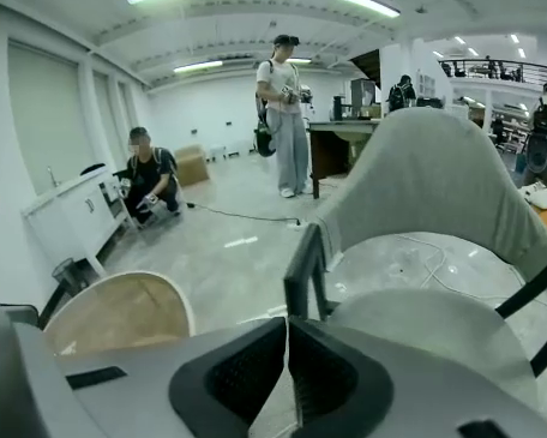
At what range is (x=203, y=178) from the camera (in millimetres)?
3447

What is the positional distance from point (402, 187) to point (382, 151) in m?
0.090

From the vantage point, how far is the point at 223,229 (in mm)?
1604

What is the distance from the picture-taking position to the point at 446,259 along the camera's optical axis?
0.844 m

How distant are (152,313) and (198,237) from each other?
1.090m

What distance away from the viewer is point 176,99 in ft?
14.996

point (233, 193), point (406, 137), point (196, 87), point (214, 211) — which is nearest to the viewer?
point (406, 137)

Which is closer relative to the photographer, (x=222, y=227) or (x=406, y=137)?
(x=406, y=137)

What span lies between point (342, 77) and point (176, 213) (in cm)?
654.8

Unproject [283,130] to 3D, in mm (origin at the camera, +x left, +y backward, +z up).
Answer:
(-94, -1742, 898)

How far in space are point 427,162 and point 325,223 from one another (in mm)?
269

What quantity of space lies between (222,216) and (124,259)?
41.12 inches

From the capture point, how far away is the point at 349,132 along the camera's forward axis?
4.043ft

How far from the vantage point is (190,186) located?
322.4 cm

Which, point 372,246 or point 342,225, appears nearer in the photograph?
point 342,225

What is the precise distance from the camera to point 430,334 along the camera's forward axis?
222 millimetres

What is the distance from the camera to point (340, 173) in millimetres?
1853

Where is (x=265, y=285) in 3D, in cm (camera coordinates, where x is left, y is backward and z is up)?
(4.6, -97.8, -36.9)

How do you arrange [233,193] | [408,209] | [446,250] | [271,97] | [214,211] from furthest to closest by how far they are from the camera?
[233,193], [214,211], [271,97], [446,250], [408,209]

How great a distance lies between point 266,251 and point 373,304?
96.2 cm

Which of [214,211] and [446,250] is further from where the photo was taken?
[214,211]

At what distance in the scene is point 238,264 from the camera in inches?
45.87

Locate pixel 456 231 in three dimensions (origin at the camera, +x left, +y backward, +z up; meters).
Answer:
(-0.412, -0.297, -0.021)
